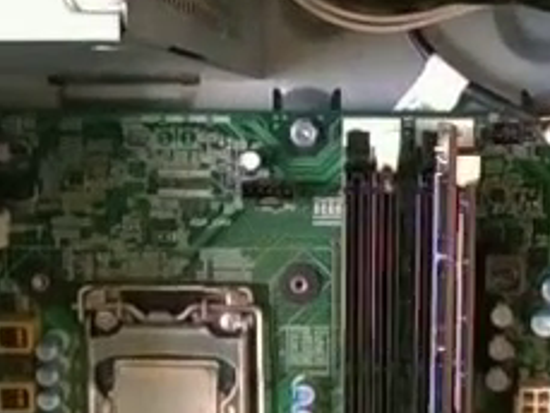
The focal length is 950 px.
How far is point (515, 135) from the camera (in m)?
0.27
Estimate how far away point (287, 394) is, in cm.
27.8
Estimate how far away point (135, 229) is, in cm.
27.3
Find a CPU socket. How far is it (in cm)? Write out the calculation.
Pixel: (174, 351)
Endpoints: (88, 405), (258, 395)
Size in pixels = √((258 − 88)² + (405 − 395)²) = 170 px
Physical size ≈ 4.9 cm
Depth = focal length × physical size / size in pixels = 950 × 4.9 / 170 = 27.4 cm
